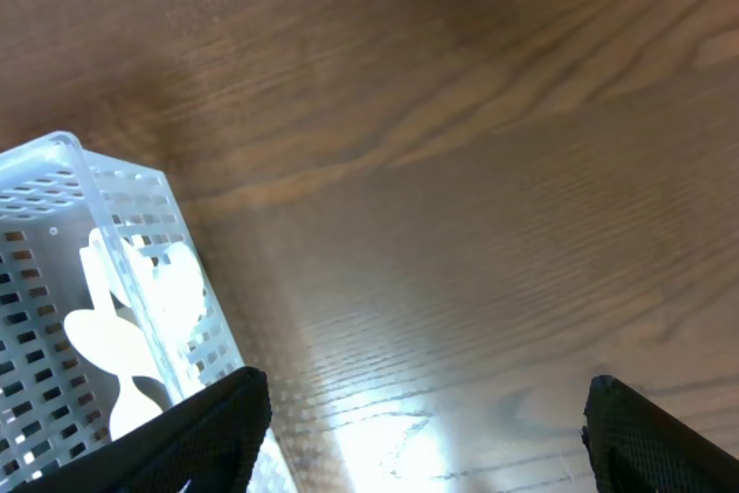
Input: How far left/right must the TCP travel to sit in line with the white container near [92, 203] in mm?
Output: 172mm left.
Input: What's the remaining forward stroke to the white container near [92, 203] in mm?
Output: 142mm.
